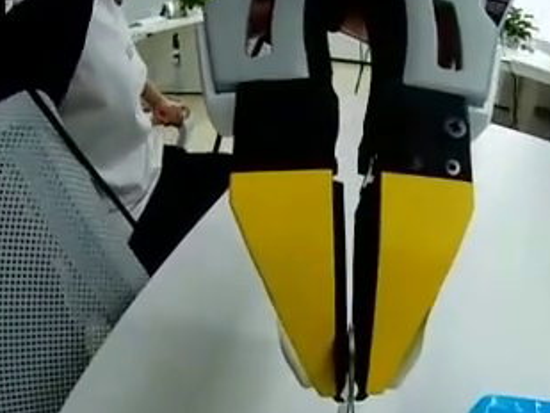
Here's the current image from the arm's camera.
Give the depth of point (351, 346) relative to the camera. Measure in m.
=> Approx. 0.074 metres.
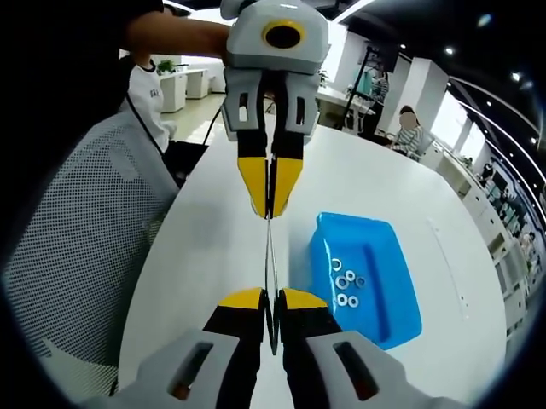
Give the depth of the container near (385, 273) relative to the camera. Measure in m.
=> Approx. 0.206 metres.
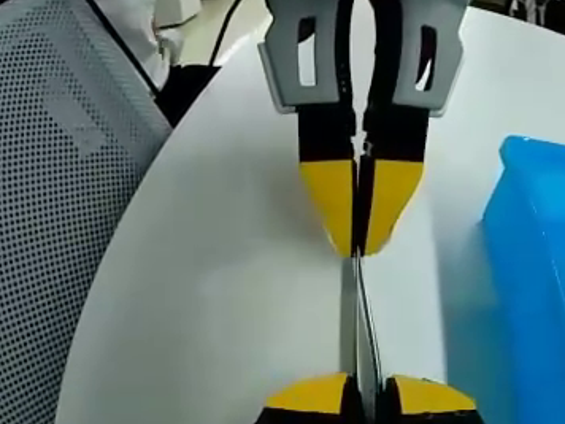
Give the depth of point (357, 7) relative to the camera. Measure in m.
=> Approx. 0.431 metres.
